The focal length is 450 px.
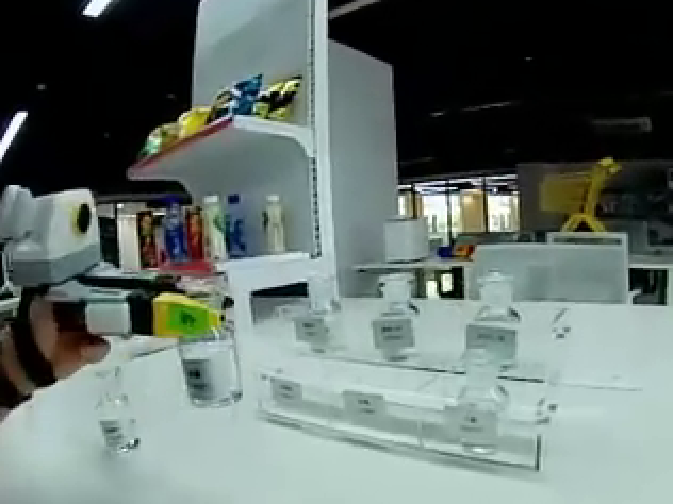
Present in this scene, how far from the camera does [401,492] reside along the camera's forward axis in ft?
1.047

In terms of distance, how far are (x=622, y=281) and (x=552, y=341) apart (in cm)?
86.6

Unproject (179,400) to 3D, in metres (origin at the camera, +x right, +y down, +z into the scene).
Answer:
(-0.233, 0.204, 0.598)

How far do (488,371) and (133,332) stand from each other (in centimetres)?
29.6

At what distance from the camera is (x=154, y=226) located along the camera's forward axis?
1.520 metres

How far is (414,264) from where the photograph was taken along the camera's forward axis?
2.853 meters

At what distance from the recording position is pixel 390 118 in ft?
13.254

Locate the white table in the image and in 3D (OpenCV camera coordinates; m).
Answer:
[618, 494], at (0.208, 0.180, 0.252)

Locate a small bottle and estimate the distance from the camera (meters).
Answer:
(118,415), 0.431 meters

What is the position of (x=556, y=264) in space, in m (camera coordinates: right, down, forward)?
(0.604, 0.023, 1.137)

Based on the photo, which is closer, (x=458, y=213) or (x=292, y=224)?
(x=292, y=224)

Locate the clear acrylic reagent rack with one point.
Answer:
(363, 409)

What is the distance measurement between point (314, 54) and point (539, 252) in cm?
92.2

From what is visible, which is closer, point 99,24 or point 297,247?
point 297,247

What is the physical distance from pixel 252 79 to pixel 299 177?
0.336m

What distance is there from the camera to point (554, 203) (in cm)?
254.7

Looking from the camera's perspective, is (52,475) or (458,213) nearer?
(52,475)

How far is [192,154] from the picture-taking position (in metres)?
1.356

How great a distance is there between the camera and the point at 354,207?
3547 millimetres

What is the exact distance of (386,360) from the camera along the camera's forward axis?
1.492ft
